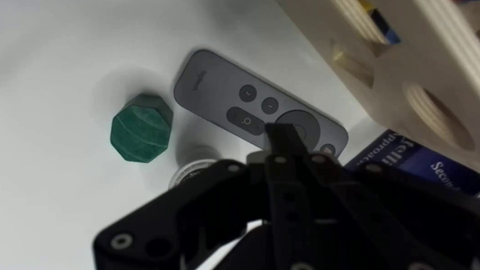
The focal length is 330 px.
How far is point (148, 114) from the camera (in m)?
0.21
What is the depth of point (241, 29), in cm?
24.5
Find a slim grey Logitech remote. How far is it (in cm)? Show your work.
Location: (258, 101)
Endpoints: (245, 140), (274, 86)
Apparent size = √((274 − 245)² + (140 − 86)²) = 61 px
Real size ≈ 4.8 cm
Depth = focal length × real size / apparent size = 330 × 4.8 / 61 = 26.0 cm
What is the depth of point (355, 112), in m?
0.27
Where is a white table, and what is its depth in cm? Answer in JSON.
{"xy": [38, 197], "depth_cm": 26.2}
